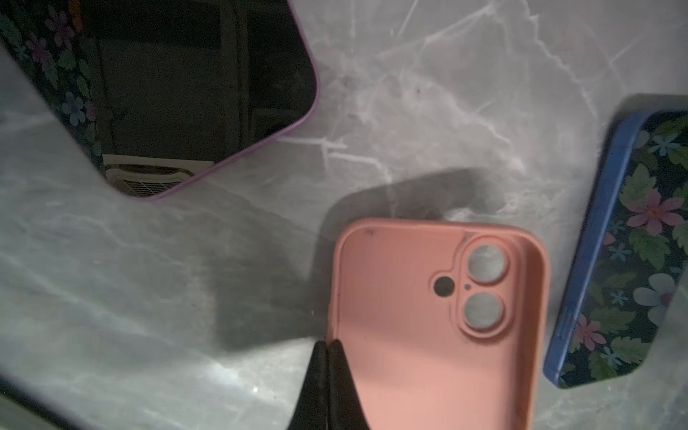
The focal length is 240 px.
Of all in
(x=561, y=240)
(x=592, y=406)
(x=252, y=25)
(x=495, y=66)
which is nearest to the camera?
(x=252, y=25)

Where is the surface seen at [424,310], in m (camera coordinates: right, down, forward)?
(0.041, 0.038, 0.104)

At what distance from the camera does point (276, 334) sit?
3.99 inches

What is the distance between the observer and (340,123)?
8.6cm

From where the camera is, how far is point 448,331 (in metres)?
0.11

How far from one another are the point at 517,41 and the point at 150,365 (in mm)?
186

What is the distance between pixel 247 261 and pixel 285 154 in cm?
4.0

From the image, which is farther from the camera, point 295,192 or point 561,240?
point 561,240

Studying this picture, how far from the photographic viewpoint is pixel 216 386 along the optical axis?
102 millimetres

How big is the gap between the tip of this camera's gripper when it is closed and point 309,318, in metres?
0.02

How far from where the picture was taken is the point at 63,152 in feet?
0.24

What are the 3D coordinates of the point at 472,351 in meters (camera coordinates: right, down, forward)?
(0.066, 0.059, 0.112)

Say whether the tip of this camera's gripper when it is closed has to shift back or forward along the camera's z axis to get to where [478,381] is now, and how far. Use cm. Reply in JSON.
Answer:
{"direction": "forward", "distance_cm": 2.2}

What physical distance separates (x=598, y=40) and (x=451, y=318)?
0.410 ft

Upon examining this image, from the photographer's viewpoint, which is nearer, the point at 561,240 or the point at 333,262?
the point at 333,262

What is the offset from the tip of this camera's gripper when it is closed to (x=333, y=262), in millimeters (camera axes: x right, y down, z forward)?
(2, -33, 4)

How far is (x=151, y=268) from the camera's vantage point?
0.09 m

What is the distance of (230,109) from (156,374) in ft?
0.33

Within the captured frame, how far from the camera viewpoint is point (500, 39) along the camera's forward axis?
9.1 centimetres

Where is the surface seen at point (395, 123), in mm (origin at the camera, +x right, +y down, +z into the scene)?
(25, -33, 90)

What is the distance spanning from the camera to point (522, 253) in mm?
104

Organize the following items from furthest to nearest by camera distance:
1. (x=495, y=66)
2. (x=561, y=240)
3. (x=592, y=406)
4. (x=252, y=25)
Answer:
1. (x=592, y=406)
2. (x=561, y=240)
3. (x=495, y=66)
4. (x=252, y=25)

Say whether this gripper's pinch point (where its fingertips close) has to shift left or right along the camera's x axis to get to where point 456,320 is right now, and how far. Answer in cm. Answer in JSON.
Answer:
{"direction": "right", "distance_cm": 5.7}

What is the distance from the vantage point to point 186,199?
8.2 cm

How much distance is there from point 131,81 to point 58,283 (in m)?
0.07

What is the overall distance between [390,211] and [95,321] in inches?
4.56
